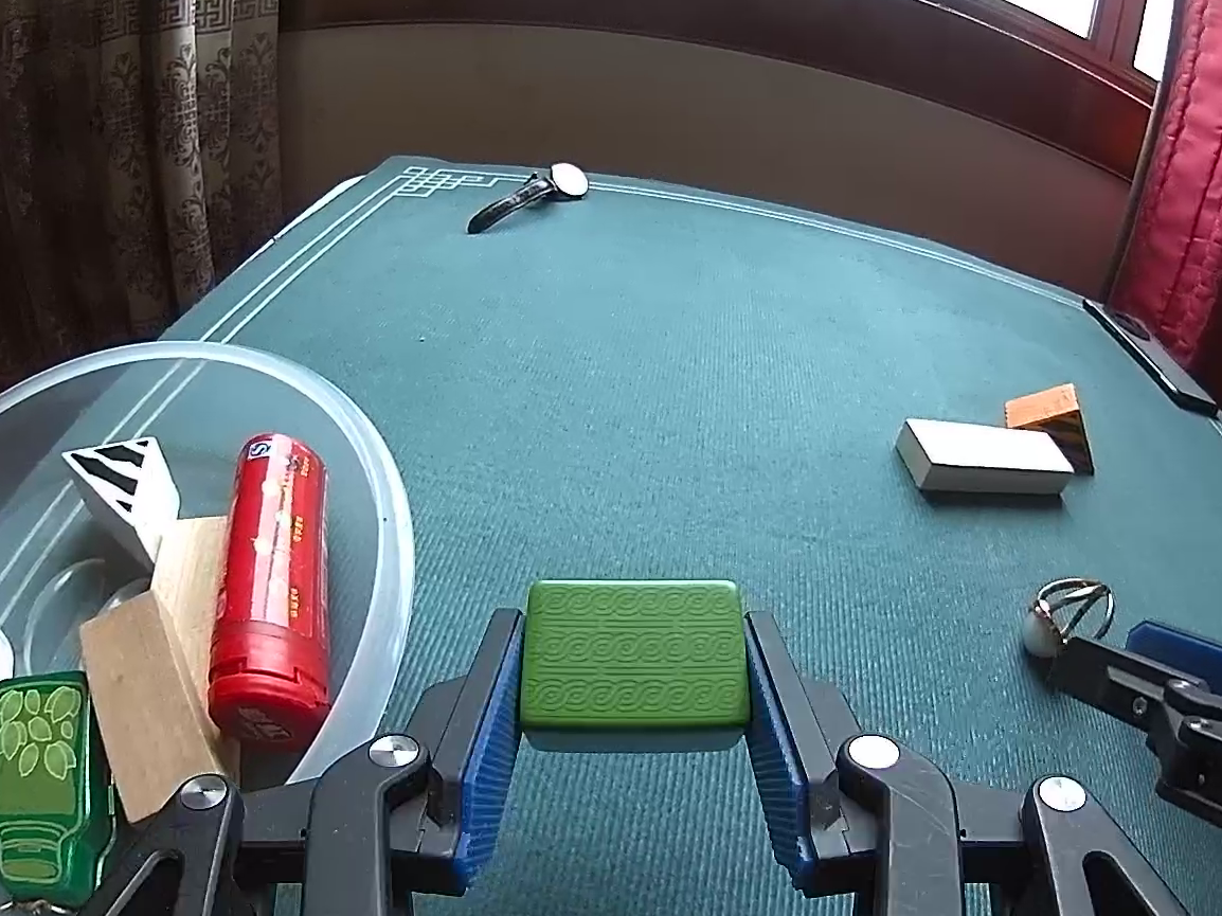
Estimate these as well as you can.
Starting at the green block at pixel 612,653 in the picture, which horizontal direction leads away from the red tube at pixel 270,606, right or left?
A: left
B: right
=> B
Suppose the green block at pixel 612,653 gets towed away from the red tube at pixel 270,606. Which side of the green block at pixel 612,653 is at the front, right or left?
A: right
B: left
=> A
